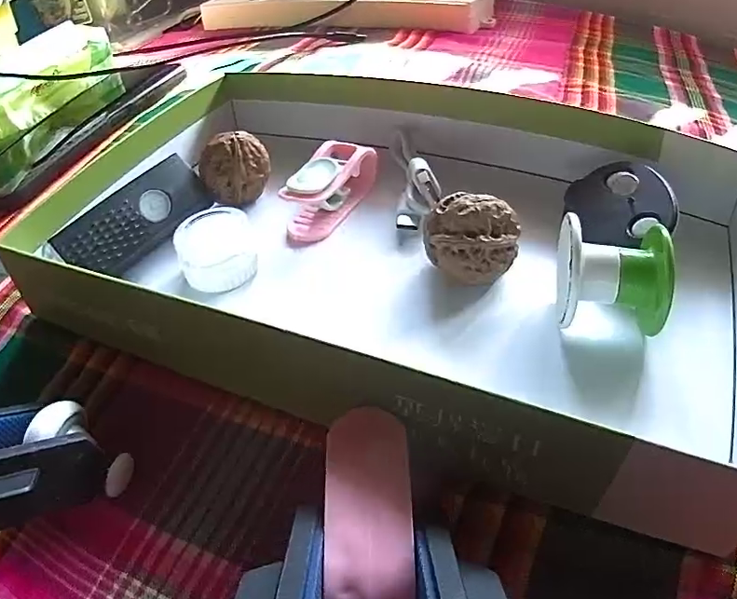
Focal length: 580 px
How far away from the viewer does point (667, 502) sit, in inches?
4.1 in
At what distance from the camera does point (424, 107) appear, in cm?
23.3 cm
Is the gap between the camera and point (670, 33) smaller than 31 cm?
no
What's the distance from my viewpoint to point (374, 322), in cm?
17.5 cm
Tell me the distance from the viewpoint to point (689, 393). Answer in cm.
14.5 cm
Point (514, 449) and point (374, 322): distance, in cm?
7.1 cm
